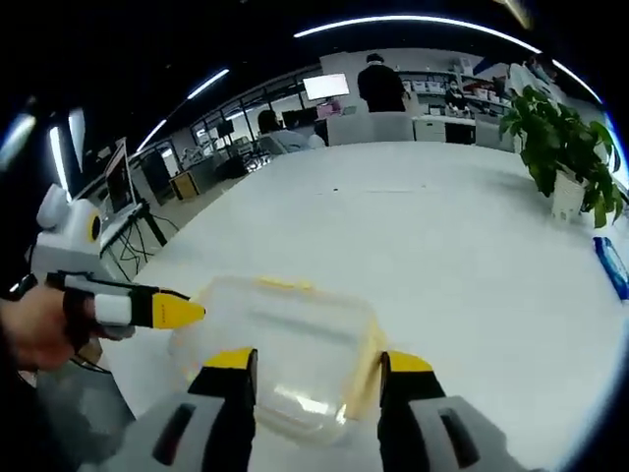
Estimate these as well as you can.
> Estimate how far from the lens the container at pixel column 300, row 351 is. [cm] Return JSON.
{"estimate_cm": 19.2}
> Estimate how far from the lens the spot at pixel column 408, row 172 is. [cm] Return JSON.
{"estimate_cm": 49.8}
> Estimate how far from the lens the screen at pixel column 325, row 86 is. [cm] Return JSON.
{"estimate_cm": 211.1}
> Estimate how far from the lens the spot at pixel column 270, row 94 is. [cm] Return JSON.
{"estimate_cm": 394.8}
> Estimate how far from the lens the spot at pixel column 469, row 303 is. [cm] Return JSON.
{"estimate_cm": 18.2}
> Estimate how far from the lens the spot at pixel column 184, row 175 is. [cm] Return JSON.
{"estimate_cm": 393.0}
